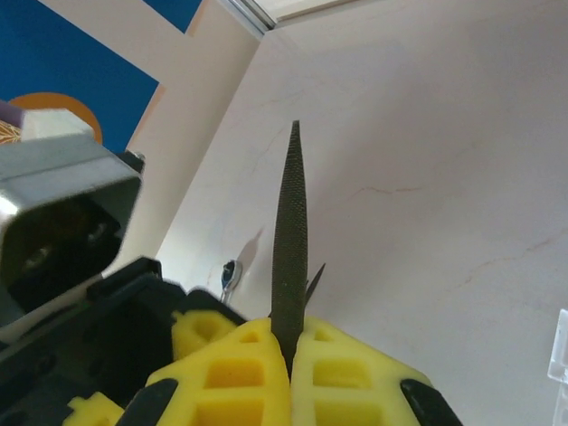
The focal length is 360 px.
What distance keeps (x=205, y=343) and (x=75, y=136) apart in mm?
84

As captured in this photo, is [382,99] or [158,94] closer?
[382,99]

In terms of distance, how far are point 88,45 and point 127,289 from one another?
0.613 metres

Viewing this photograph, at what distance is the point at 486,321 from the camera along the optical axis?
283 millimetres

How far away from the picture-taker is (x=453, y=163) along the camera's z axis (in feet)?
1.159

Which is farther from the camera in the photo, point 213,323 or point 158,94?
point 158,94

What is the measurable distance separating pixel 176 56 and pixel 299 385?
74.3cm

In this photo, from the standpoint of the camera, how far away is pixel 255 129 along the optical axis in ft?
2.064

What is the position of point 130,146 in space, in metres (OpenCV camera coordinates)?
(-0.292, -0.128, 0.674)

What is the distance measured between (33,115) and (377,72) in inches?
17.83

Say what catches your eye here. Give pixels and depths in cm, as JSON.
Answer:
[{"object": "file", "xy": [290, 231], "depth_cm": 8.3}]

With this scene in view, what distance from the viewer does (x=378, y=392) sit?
2.37 inches

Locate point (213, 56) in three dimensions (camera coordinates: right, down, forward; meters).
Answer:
(-0.146, -0.326, 0.735)

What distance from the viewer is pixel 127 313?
0.448 feet

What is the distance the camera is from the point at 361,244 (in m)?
0.390

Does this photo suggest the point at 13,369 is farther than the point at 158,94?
No

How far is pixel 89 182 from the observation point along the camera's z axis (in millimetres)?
95

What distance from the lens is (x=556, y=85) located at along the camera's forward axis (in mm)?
315
